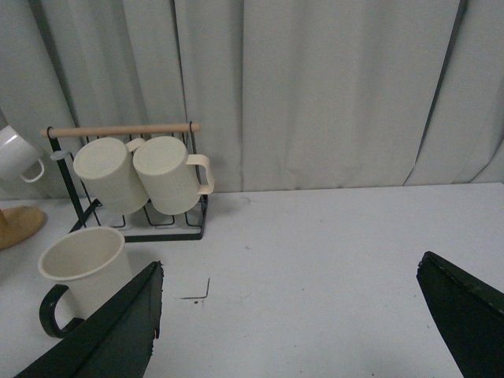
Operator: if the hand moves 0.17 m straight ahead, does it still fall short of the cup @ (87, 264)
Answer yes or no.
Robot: yes
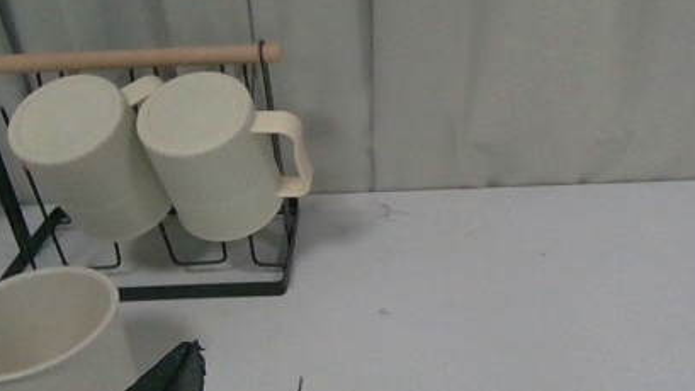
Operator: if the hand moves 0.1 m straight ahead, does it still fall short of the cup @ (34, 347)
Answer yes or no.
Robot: yes
